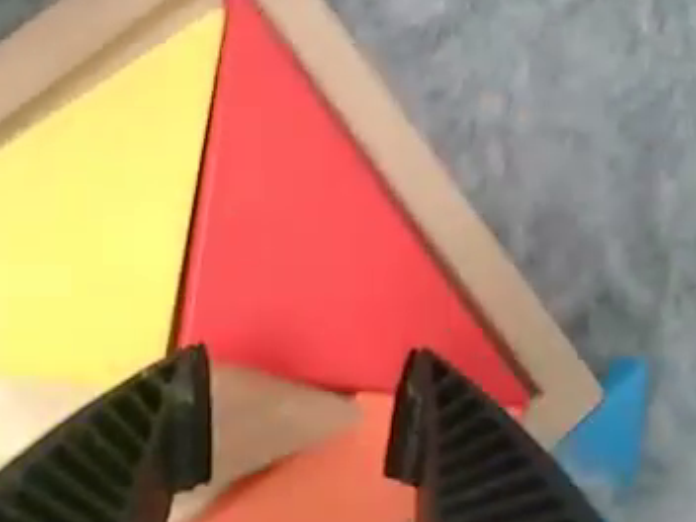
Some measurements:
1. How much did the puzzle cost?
Can't tell from the photo.
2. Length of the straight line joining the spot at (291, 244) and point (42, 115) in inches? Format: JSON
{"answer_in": 1.9}
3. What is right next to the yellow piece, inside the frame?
The large red triangle.
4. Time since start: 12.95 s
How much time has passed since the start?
12.95 s
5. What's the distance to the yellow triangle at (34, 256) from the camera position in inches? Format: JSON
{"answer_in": 5.7}
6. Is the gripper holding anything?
No, its fingers are open and nothing appears to be held between them.
